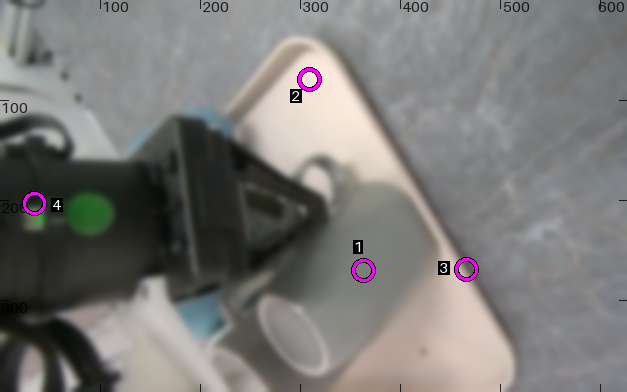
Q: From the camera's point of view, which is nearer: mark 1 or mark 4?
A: Mark 4.
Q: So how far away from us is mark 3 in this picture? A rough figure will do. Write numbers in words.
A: Two hundred sixty-nine millimetres.
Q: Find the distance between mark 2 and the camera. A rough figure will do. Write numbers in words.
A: Two hundred ninety-six millimetres.
